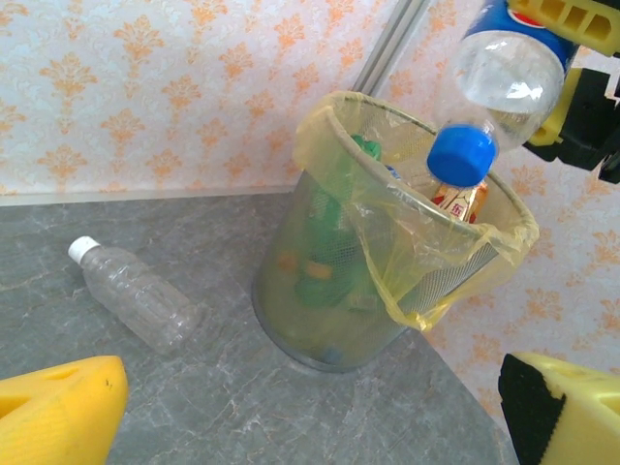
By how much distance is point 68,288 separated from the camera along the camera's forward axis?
1.409 ft

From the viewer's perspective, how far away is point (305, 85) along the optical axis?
676 mm

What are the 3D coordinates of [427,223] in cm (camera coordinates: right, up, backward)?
(10.3, 0.8, -32.0)

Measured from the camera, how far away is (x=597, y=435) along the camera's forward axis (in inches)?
2.45

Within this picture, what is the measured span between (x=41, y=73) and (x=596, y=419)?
55.5 cm

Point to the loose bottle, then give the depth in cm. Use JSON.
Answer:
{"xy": [137, 295], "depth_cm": 39.6}

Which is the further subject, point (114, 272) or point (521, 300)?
point (521, 300)

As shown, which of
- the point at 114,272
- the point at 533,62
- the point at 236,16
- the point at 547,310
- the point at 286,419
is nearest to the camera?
the point at 533,62

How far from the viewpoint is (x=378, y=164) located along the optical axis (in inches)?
12.95

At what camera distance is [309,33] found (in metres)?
0.602

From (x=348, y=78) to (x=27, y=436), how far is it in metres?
0.747

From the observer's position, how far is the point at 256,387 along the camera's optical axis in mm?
442

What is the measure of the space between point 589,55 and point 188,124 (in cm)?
56.7

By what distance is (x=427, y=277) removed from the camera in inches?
13.75

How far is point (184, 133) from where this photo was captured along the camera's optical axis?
602 mm

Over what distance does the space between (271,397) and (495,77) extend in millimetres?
393

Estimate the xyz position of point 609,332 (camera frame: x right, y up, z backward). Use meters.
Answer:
(0.417, -0.136, -0.517)

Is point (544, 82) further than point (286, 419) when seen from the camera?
No
